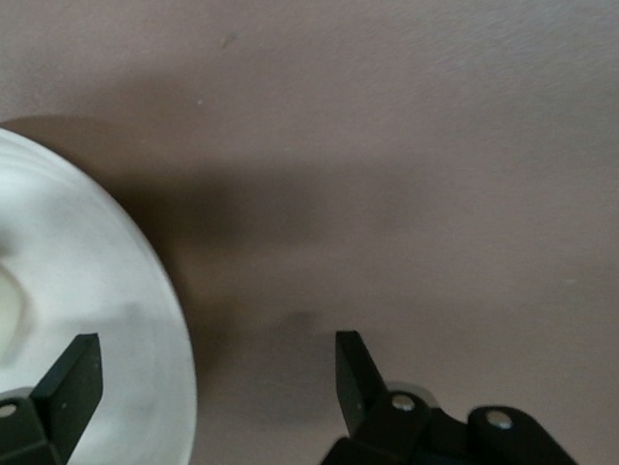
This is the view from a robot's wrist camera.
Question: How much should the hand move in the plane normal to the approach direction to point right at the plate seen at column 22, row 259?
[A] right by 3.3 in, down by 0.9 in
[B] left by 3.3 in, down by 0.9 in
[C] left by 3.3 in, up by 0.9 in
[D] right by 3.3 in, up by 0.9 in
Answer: C

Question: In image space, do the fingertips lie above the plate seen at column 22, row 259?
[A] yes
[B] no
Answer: B

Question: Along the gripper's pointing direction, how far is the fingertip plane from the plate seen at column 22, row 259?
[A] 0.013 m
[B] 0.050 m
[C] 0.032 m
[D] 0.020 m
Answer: C

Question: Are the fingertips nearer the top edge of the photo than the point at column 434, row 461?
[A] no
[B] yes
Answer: B

